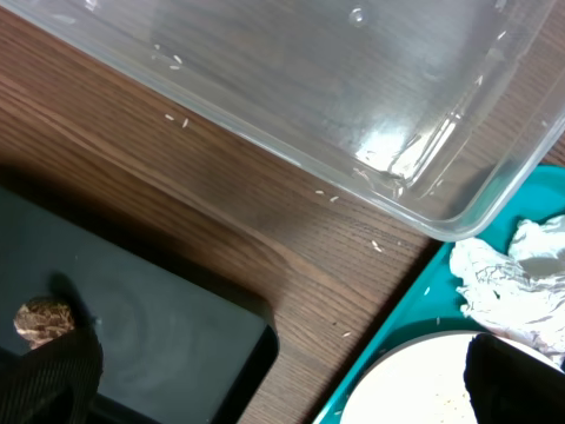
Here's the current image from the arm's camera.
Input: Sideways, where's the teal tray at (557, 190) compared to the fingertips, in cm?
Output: right: 19.1 cm
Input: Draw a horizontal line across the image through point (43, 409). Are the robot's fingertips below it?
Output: no
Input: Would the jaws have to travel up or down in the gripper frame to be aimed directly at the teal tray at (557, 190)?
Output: down
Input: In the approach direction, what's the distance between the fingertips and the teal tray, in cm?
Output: about 17.5 cm
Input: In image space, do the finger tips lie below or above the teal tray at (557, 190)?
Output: below
